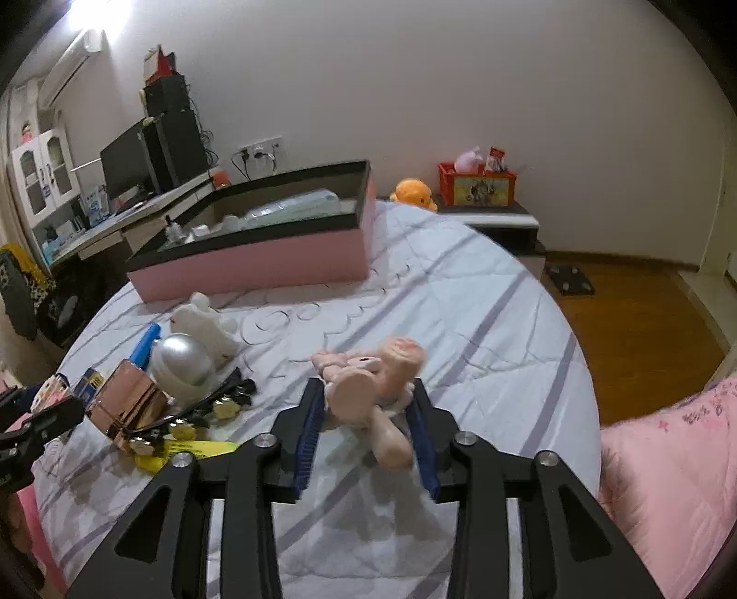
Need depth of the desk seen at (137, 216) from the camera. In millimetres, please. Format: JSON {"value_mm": 836}
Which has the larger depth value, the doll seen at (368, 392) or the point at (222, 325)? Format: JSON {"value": "point at (222, 325)"}
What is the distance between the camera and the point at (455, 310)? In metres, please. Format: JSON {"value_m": 0.186}
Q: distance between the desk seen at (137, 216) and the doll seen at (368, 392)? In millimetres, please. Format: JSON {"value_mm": 1254}
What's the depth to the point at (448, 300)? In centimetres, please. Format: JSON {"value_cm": 19.5}
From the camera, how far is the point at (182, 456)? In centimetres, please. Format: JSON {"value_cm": 6.3}
